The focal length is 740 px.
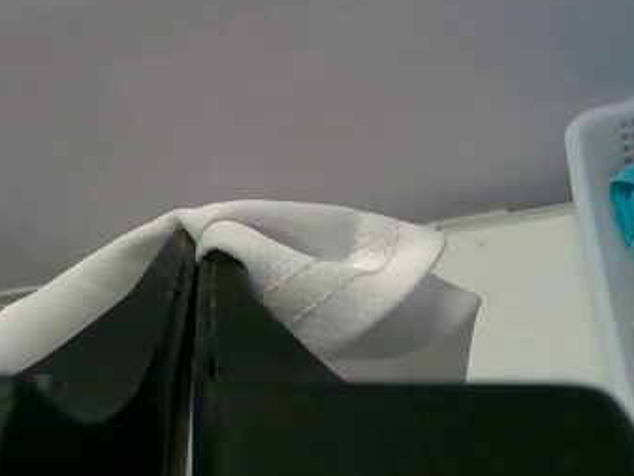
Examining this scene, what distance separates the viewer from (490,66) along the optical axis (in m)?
0.713

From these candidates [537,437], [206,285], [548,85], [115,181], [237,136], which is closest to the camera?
[537,437]

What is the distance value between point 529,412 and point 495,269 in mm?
776

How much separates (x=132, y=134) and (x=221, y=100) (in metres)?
0.119

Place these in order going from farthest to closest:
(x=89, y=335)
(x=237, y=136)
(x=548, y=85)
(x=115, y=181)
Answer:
(x=115, y=181), (x=237, y=136), (x=548, y=85), (x=89, y=335)

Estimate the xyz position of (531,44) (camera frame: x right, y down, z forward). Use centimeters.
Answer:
(19.7, -18.0, 69.1)

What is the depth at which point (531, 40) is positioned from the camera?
2.256 ft

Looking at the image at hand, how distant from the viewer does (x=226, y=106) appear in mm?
769

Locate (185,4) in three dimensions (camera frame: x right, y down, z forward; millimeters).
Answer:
(-125, -222, 676)

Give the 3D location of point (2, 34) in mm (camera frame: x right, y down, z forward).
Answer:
(-323, -208, 713)

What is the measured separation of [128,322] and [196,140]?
735mm

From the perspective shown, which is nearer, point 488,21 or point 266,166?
point 488,21

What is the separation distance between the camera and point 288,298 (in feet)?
0.441

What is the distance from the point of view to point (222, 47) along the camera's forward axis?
0.713m

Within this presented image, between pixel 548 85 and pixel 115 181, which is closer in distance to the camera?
pixel 548 85

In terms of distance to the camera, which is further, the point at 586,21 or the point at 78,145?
the point at 78,145

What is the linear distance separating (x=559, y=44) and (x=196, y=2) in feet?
1.111

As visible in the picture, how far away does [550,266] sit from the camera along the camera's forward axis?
2.532ft

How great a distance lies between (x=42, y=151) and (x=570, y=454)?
88.2 centimetres

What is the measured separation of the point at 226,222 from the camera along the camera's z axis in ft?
0.463

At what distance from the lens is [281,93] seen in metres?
0.751

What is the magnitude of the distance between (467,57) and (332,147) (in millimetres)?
177

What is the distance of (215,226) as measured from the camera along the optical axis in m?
0.140
